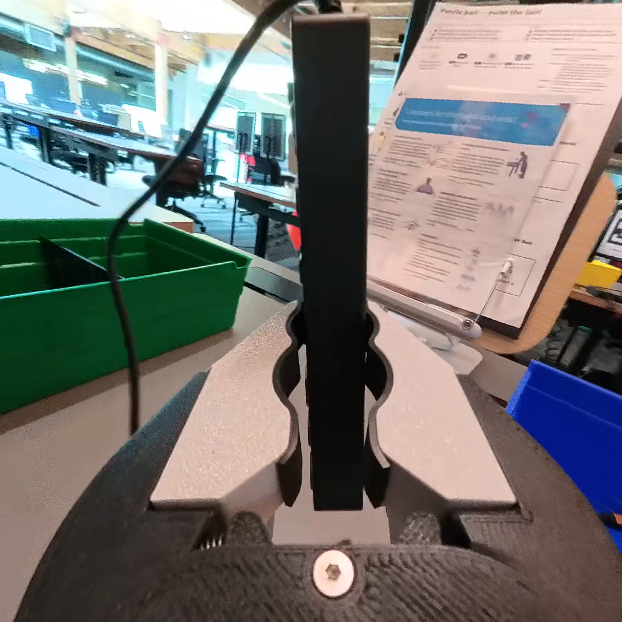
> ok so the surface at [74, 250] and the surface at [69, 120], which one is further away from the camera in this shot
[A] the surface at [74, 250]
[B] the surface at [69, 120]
B
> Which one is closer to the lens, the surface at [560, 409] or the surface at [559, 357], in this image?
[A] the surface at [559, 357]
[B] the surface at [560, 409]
B
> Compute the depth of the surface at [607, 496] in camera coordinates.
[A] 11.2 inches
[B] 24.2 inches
A
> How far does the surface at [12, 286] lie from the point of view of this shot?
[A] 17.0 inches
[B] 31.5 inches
A
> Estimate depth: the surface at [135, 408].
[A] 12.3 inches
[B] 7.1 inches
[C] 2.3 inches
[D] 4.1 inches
A
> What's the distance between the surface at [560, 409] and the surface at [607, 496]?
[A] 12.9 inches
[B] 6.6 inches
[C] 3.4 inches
C
